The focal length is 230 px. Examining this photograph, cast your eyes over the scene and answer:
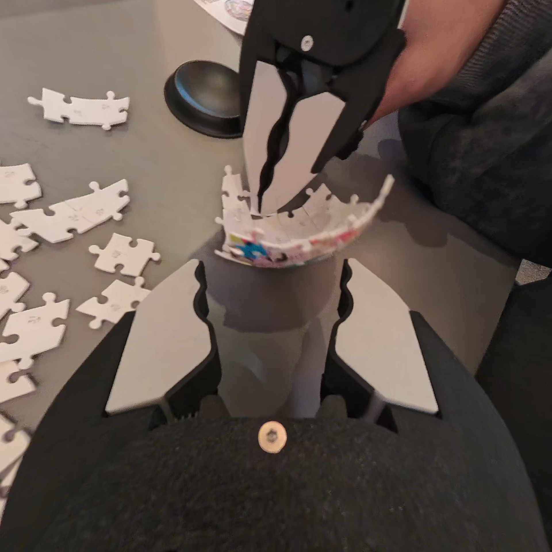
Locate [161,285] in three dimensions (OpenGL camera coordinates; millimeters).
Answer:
(-50, -4, -101)

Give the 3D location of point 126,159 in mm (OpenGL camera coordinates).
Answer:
(-117, 92, -182)

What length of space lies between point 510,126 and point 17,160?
346 millimetres

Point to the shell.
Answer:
(298,236)

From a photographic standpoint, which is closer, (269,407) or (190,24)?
(269,407)

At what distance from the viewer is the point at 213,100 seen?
0.21m

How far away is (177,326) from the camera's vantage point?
0.08 metres

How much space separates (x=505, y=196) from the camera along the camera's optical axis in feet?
0.74

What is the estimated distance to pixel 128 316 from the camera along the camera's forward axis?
85mm

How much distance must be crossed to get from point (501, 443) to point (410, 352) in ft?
0.09

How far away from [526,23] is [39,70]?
1.103ft

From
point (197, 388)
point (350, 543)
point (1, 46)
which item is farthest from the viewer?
point (1, 46)

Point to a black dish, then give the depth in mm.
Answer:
(206, 92), 210 mm

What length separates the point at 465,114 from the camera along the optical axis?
18.7cm

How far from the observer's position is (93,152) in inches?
6.95

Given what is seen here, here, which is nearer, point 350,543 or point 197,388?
point 350,543

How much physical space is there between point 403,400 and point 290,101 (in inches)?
6.54

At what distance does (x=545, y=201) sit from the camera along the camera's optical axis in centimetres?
21.4

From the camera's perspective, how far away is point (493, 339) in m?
0.23
